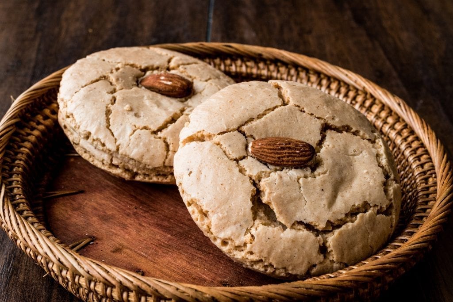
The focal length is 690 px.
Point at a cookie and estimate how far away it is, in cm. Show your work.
Pixel: (286, 196)
Opposite edges: (182, 133), (393, 225)
Apparent size = sqrt((393 - 182)**2 + (225 - 133)**2) = 230 px
True size ~ 8.1 cm
Distance = focal length * true size / apparent size = 690 * 8.1 / 230 = 24.3 cm
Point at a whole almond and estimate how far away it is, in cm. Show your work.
Pixel: (283, 151)
Opposite edges: (250, 147), (316, 155)
Apparent size = sqrt((316 - 250)**2 + (155 - 147)**2) = 66 px
True size ~ 2.3 cm
Distance = focal length * true size / apparent size = 690 * 2.3 / 66 = 24.0 cm
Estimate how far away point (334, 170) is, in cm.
24.9
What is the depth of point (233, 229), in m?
0.23
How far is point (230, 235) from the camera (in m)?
0.23
